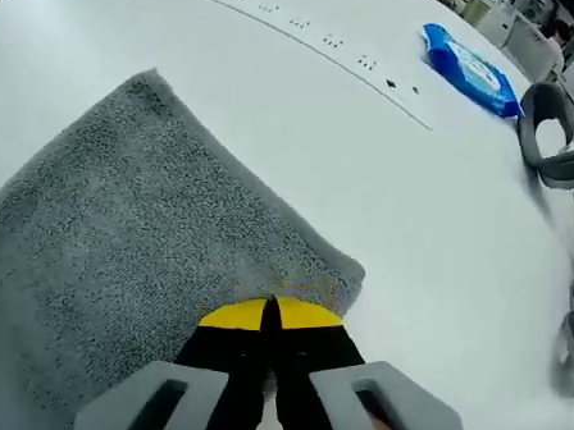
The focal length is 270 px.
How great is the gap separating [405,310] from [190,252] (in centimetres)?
13.1

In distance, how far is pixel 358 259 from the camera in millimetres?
156

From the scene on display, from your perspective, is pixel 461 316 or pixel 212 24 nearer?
pixel 461 316

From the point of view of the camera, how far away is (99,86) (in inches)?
5.94

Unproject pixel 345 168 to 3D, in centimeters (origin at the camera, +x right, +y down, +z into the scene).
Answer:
(3.9, -3.1, 17.7)

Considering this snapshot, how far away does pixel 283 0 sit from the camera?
250 mm

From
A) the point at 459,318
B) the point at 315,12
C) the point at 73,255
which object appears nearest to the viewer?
the point at 73,255

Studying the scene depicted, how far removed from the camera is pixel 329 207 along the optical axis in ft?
0.535

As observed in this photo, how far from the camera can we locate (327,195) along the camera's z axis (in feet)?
0.544

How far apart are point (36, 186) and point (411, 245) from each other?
0.757 ft

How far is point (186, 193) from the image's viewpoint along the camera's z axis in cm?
12.2

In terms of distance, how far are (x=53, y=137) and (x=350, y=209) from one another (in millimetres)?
208

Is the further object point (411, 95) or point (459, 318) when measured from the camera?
point (411, 95)

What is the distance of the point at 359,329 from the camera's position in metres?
0.141

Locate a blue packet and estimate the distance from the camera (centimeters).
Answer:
[464,72], 25.8 centimeters

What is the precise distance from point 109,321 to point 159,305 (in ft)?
0.087

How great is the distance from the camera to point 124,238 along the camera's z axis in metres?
0.108

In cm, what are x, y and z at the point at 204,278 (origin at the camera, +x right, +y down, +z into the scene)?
(-3.6, 2.9, 11.4)
